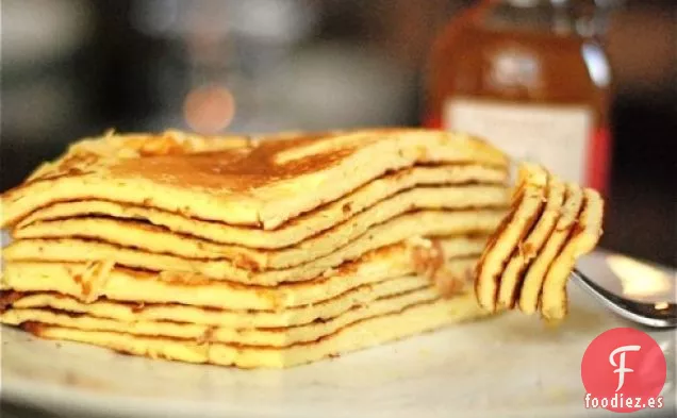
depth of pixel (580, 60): 20 inches
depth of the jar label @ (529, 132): 20 inches
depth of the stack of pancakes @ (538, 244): 14 inches
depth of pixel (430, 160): 15 inches
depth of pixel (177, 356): 13 inches
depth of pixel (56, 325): 14 inches
